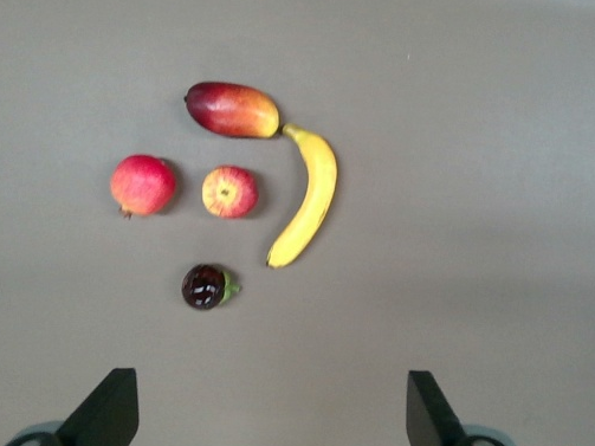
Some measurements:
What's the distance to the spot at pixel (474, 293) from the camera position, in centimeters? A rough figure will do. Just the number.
63
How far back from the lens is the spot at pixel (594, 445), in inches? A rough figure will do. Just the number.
25
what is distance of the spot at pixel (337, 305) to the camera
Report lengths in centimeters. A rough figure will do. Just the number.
64
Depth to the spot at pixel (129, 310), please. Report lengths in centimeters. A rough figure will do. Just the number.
66
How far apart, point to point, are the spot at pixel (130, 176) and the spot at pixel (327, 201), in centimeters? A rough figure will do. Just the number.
25
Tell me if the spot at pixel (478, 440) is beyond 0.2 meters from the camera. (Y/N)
N
